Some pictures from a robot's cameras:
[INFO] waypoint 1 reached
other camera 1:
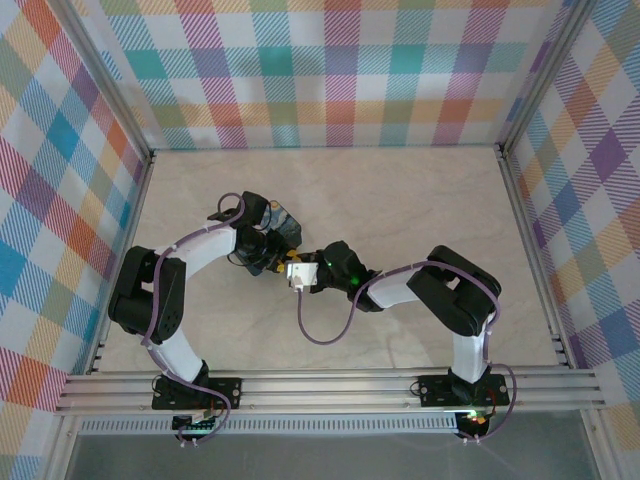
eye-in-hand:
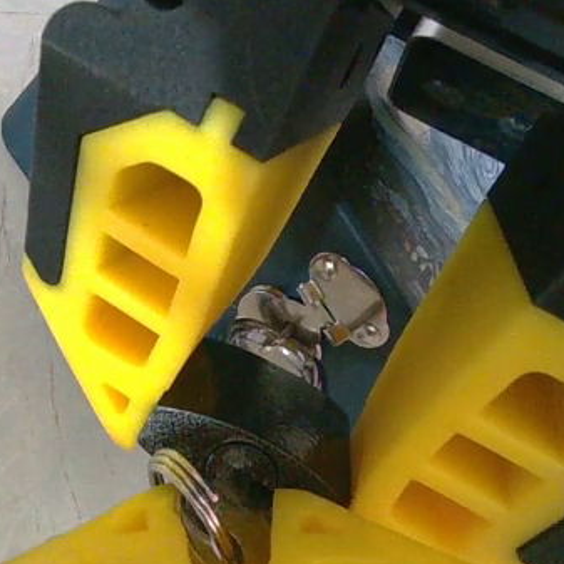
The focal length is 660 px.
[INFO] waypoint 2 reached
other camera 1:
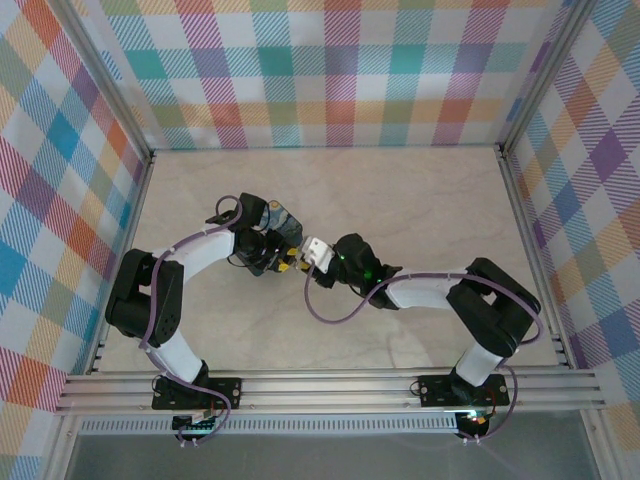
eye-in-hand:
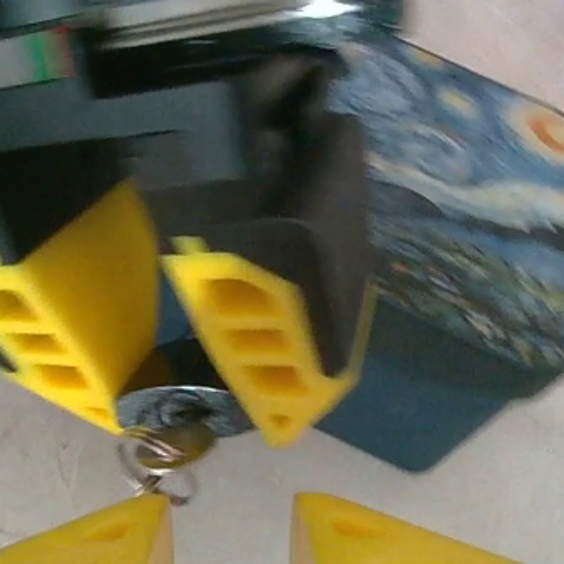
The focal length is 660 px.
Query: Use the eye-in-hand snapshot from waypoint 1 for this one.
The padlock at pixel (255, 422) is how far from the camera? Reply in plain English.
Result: The image puts the padlock at pixel (255, 422) at a depth of 87 mm.
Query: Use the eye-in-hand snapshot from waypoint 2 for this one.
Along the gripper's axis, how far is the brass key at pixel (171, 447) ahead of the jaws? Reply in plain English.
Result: Depth-wise, along the approach, the brass key at pixel (171, 447) lies in front of the fingers by 41 mm.
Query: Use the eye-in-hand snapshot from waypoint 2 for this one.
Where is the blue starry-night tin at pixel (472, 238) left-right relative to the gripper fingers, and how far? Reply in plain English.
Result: The TCP must translate sideways to align with the blue starry-night tin at pixel (472, 238), by 73 mm to the right.
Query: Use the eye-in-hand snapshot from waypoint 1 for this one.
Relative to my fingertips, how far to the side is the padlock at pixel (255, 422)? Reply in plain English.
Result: Measured sideways from the fingers, the position of the padlock at pixel (255, 422) is 3 mm to the right.
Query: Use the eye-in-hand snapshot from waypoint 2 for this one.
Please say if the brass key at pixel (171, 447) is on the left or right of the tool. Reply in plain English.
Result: With respect to the fingers, the brass key at pixel (171, 447) is located on the left.
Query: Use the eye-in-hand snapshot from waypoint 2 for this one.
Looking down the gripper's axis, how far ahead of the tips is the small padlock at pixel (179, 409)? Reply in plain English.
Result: Depth-wise, along the approach, the small padlock at pixel (179, 409) lies in front of the fingers by 42 mm.
